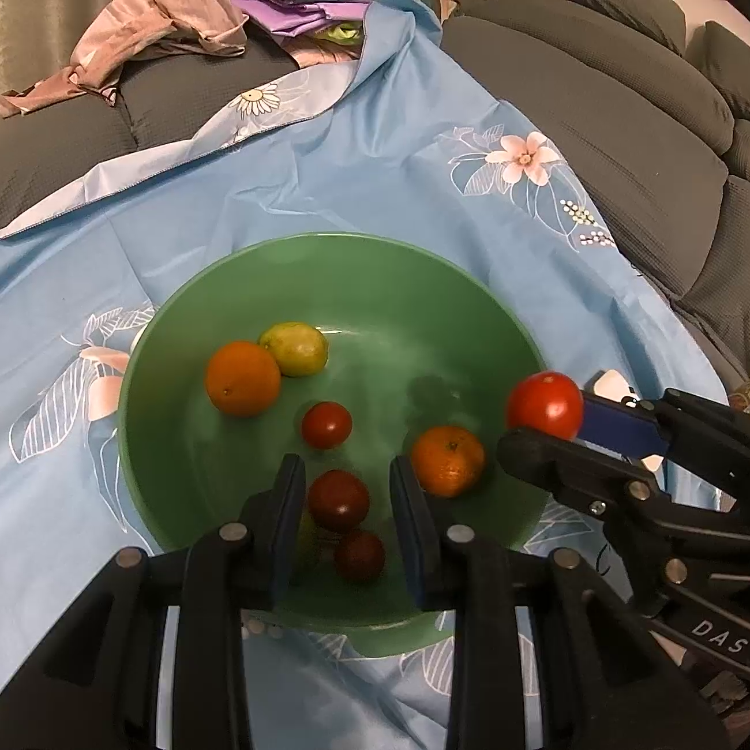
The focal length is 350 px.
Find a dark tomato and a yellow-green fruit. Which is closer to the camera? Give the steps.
Dark tomato: at (338, 499), depth ≈ 17.0 cm
Yellow-green fruit: at (296, 347), depth ≈ 21.4 cm
Depths: 17.0 < 21.4
Answer: dark tomato
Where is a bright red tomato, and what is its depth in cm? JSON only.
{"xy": [544, 404], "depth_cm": 9.9}
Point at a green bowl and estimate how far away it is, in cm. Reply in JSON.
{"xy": [327, 239], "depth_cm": 20.2}
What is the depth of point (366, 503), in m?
0.17
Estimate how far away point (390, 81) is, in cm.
40.7
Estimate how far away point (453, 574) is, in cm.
6.7
